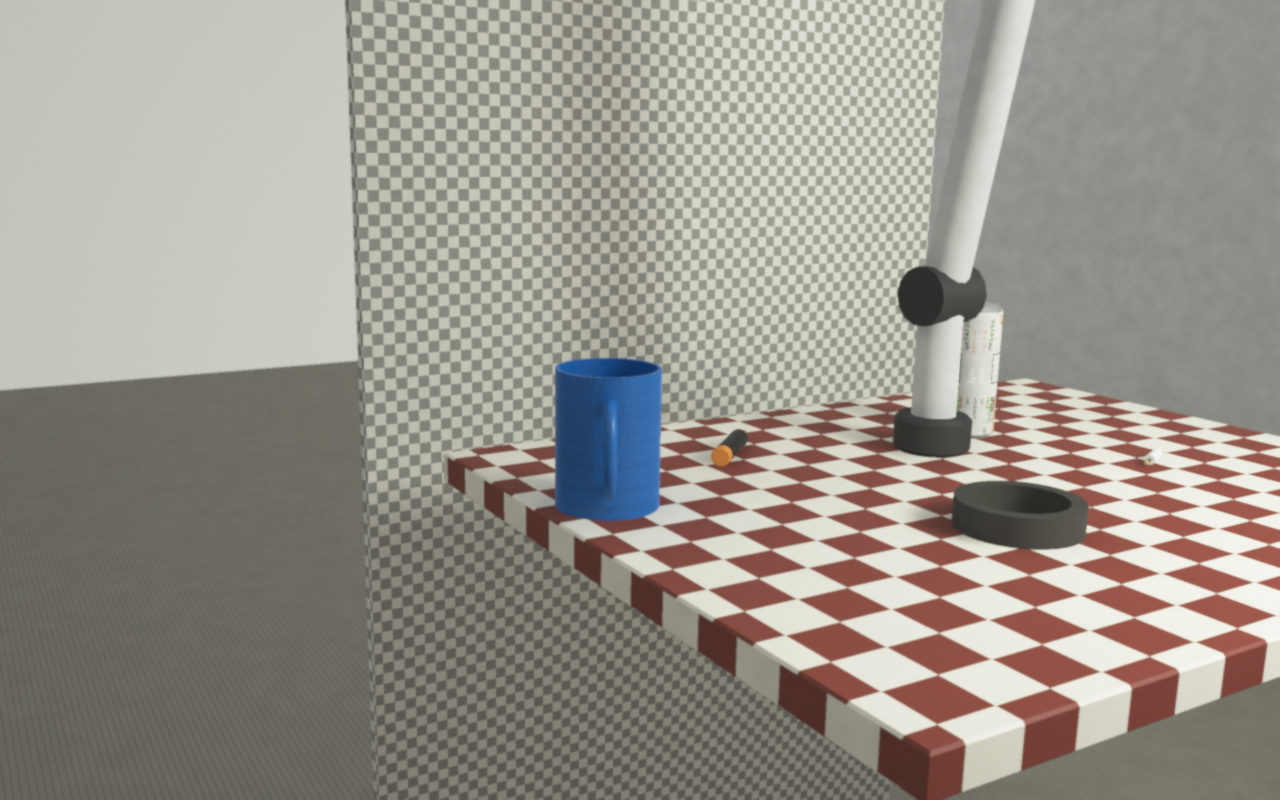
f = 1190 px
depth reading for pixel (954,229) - 43 inches
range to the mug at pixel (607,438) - 35 inches
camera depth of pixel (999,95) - 41 inches
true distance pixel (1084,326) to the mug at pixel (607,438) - 167 inches
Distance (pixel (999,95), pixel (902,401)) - 17 inches
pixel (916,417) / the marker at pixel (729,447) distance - 7 inches
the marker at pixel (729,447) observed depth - 43 inches
